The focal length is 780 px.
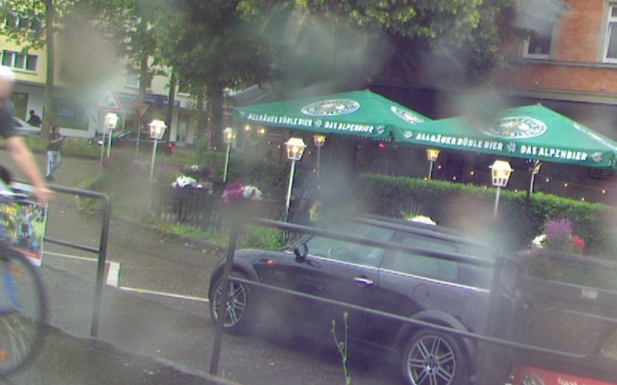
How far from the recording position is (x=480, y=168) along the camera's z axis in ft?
88.6

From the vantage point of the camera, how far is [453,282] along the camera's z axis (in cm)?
660

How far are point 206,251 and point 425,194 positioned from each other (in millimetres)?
7133

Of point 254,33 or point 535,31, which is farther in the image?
point 535,31

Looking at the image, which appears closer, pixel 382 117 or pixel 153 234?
pixel 382 117

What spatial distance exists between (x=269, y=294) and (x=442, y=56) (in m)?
14.6

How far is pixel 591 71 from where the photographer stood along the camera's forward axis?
24.7 m

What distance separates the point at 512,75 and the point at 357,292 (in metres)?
21.1

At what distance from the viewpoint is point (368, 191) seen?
21.5 metres

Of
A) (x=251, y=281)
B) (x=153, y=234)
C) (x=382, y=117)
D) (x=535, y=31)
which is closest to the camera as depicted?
(x=251, y=281)

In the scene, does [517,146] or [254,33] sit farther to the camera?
[254,33]

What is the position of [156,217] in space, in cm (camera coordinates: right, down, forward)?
(-320, 50, 1743)

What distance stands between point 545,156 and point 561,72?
45.0ft

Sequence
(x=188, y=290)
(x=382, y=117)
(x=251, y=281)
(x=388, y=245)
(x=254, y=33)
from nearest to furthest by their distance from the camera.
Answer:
(x=388, y=245)
(x=251, y=281)
(x=188, y=290)
(x=382, y=117)
(x=254, y=33)

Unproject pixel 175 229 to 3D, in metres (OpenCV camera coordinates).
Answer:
(-2.69, 0.72, 16.72)

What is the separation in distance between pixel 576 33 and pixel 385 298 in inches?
818

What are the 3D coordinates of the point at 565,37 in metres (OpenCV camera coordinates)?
(8.60, -4.99, 25.26)

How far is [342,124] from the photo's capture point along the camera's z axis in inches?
607

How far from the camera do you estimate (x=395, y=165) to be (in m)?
29.2

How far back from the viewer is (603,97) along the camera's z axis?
24.5 meters

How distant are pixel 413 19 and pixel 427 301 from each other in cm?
1388

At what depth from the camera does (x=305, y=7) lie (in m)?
18.0

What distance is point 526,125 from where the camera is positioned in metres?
13.9
